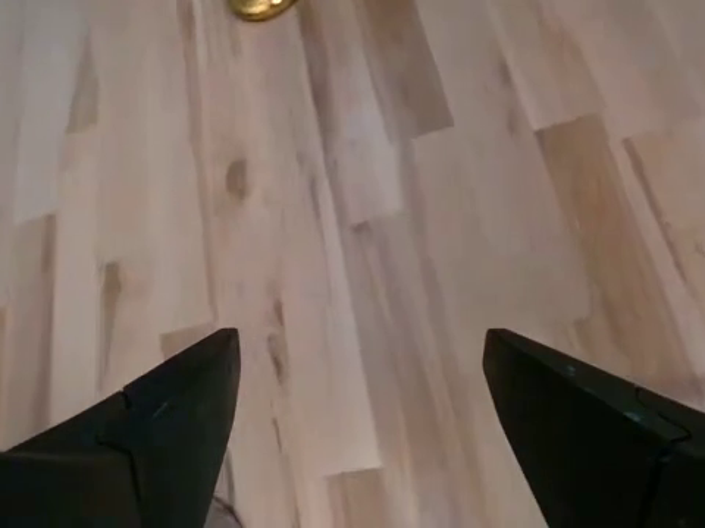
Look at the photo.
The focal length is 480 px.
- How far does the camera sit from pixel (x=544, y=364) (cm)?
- 8.6 centimetres.
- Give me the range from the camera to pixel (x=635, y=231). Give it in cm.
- 27.5 centimetres.
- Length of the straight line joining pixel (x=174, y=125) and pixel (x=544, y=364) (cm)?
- 35.9 centimetres.
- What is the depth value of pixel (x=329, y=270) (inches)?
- 12.1 inches.
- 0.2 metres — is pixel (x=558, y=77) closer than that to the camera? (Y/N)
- N.
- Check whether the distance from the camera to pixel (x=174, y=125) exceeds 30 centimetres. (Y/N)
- Y.
